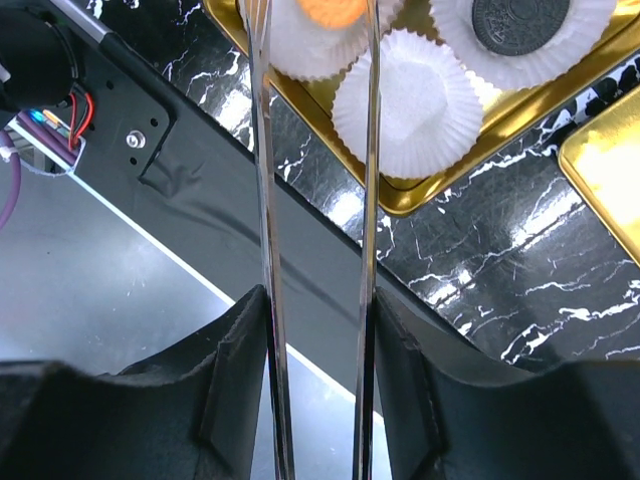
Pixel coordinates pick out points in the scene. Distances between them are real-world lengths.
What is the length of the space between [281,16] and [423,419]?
9.40 inches

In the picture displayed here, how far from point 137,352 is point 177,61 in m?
0.312

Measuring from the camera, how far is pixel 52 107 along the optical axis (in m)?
0.312

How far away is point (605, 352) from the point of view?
304 millimetres

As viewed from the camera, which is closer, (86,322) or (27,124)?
(27,124)

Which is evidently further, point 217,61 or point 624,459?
point 217,61

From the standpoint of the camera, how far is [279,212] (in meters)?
0.310

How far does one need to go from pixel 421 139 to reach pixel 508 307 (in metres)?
0.158

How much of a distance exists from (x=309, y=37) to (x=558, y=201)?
193 millimetres

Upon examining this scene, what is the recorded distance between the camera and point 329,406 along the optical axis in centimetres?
39.9

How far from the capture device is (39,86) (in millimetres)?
252

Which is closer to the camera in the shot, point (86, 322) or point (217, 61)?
point (217, 61)

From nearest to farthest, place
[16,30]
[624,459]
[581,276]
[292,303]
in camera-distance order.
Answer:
[624,459], [16,30], [581,276], [292,303]

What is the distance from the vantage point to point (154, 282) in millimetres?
376

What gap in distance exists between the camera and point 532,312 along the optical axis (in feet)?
0.991

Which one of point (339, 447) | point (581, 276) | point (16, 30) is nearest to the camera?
point (16, 30)

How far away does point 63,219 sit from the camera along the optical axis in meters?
0.368

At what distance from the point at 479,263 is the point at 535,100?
121mm

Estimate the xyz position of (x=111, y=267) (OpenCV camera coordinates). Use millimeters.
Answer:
(-203, 27, 382)

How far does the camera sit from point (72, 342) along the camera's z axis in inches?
17.75

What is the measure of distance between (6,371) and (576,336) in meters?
0.359

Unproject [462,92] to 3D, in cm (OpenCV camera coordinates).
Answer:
(7.9, -8.2, 21.7)

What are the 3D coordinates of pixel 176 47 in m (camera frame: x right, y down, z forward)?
(-0.100, -0.134, 0.273)
